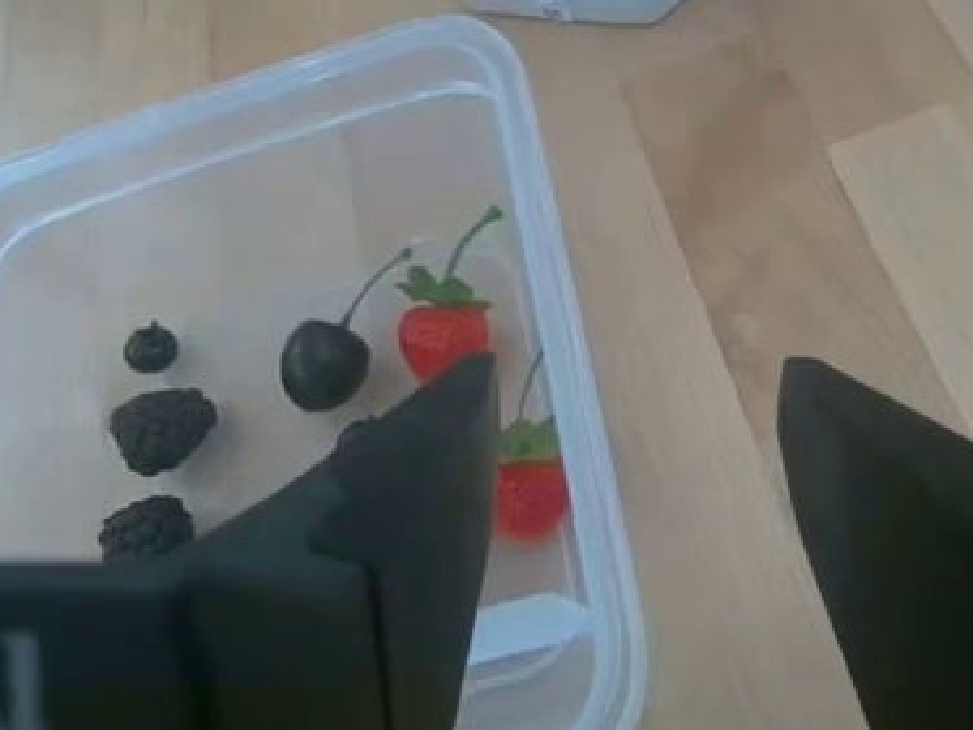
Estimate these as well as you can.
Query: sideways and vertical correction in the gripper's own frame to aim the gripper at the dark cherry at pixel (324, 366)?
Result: left by 7.2 cm, down by 4.4 cm
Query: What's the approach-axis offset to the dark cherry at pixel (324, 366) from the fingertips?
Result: around 10.5 cm
